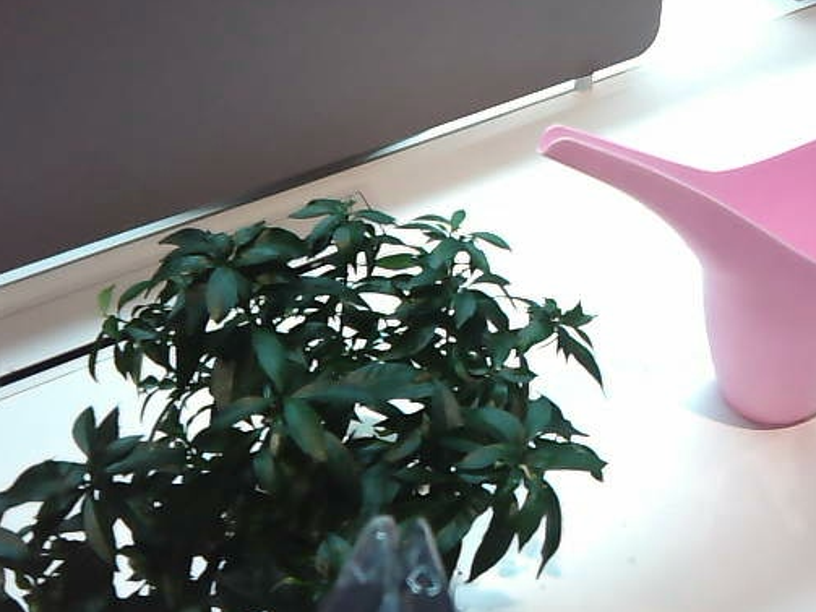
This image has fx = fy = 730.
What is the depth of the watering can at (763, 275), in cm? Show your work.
Physical span ≈ 20.0 cm
Opposite edges: (759, 162), (770, 423)
Apparent span = √((770 − 759)² + (423 − 162)²) = 261 px
Depth = focal length × physical span / apparent span = 730 × 20.0 / 261 = 55.9 cm
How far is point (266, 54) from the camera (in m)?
0.71
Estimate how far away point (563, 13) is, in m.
0.83
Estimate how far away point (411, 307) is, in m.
0.30
